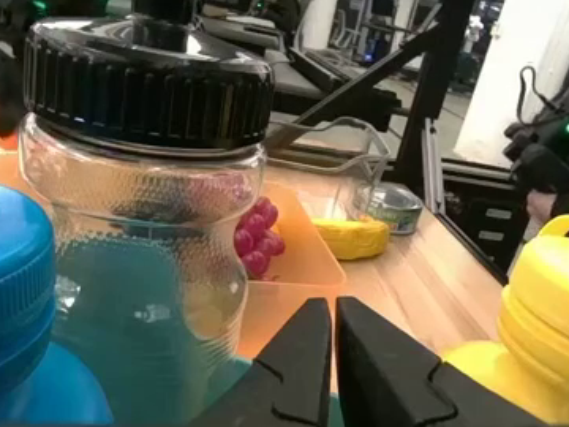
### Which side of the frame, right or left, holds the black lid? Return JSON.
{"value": "left"}

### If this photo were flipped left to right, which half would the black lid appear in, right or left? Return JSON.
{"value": "right"}

